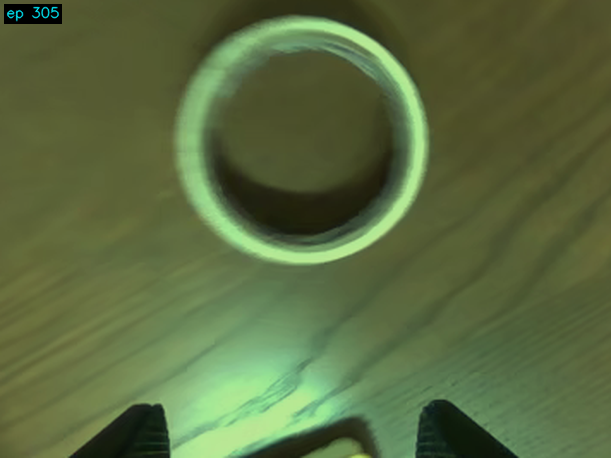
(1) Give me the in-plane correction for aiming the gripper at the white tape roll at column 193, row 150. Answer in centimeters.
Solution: left 3.9, up 1.3
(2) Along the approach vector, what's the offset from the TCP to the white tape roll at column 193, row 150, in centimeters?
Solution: 13.9
